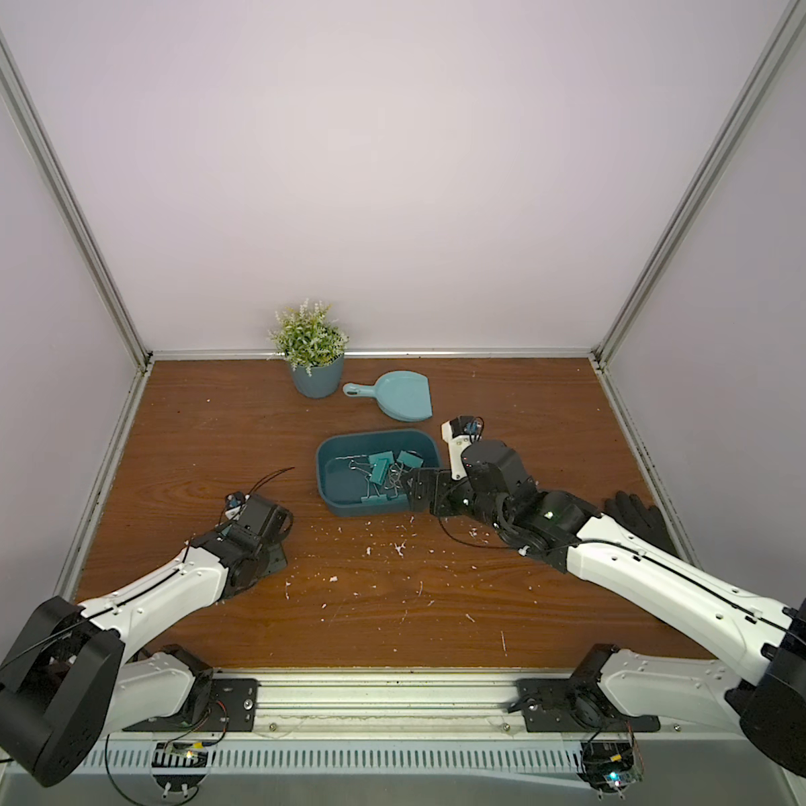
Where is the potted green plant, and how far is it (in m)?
(307, 336), 1.029 m
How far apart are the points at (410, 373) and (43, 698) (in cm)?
92.0
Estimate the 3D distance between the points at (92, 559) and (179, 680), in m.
0.406
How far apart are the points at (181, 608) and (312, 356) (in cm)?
59.9
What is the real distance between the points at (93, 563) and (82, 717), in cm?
56.8
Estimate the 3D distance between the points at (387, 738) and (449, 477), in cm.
40.2
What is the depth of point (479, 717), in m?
0.739
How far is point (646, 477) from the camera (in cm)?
103.1
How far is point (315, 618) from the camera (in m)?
0.836
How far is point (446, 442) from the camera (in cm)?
73.4
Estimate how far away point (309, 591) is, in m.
0.861
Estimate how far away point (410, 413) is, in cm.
111.5
